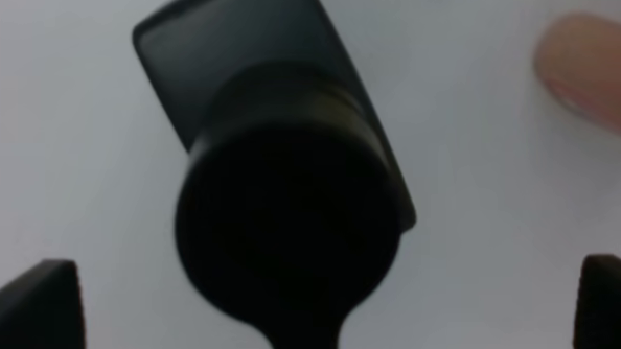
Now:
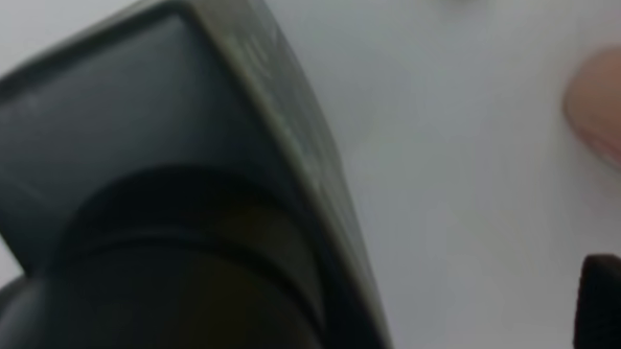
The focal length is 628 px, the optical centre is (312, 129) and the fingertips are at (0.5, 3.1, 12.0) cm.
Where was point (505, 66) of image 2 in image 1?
[488, 29]
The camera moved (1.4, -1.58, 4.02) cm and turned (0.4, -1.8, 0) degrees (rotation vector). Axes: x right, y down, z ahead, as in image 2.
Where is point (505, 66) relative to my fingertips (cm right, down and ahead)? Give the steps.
Same point in image 1: (488, 29)
Lens distortion: small
With the camera's turn undone = (488, 29) rotated by (-0.4, 1.8, 0) degrees = (509, 33)
Shift in y = 33 - 66 = -33 px
Pixels from centre = 33 - 129 = -96 px
Depth = (focal length * move down - pixels from centre * move ahead) / shift = (628 * (-1.58) - (-96) * 4.02) / (-33) = (-992.24 - (-385.92)) / (-33) = -606.32 / (-33) = 18.4 cm
Right of the camera = (x - centre x) * depth / focal length = (505 - 312) * 18.4 / 628 = 5.7 cm
Down from the camera = (y - centre y) * depth / focal length = (66 - 129) * 18.4 / 628 = -1.8 cm
From the fingertips = (right, down, depth) - fingertips = (5.7, -1.8, 18.4) - (0.5, 3.1, 12.0) = (5.2, -4.9, 6.4) cm
If I closed now, would that point be between the fingertips? no
